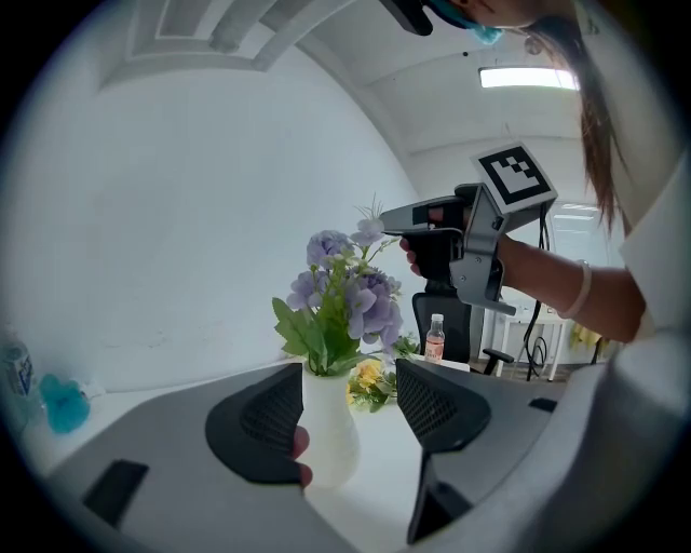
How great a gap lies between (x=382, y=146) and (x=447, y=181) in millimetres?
1577

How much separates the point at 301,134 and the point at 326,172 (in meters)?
0.219

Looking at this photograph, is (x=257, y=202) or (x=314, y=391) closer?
(x=314, y=391)

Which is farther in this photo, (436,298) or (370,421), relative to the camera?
(436,298)

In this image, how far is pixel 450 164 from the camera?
2.091 metres

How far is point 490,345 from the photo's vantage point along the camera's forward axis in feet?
7.113

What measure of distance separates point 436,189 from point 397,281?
1.935 m

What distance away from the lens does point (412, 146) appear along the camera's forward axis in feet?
7.107

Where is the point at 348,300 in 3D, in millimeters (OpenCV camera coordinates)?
(0, 19, 136)

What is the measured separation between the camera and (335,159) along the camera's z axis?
30.56 inches

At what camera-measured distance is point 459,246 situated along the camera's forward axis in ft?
0.529

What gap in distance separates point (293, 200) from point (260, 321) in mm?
473

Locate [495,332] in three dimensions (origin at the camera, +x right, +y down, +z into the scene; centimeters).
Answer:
(246.5, 90.2, 212.4)

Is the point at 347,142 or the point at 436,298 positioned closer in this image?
the point at 347,142

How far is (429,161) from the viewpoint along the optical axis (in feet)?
7.396

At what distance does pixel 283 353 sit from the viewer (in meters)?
0.570

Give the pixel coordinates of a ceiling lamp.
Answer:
(528, 77)

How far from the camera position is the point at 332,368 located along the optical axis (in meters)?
0.151
